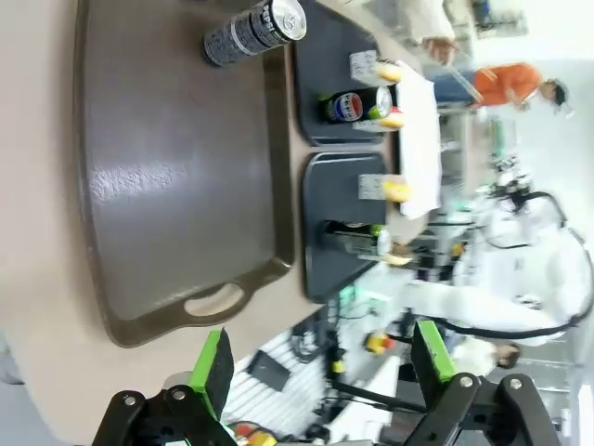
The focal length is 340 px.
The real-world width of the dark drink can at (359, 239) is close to 5.1 cm.
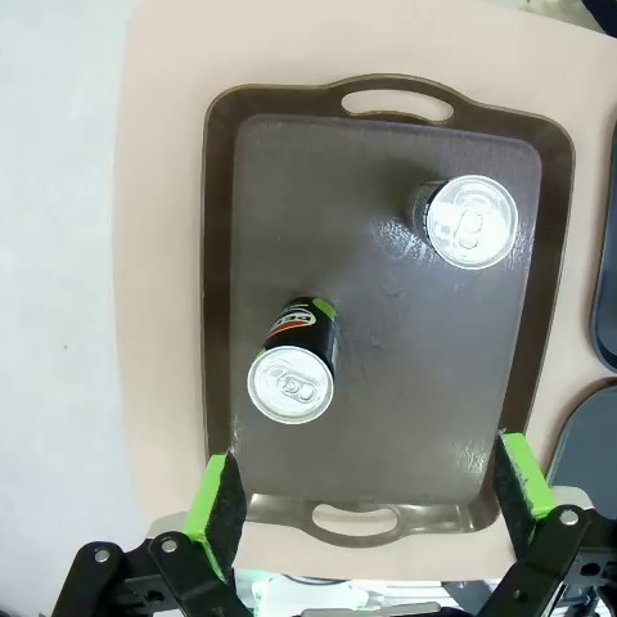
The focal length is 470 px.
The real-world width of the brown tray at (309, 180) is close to 28.5 cm.
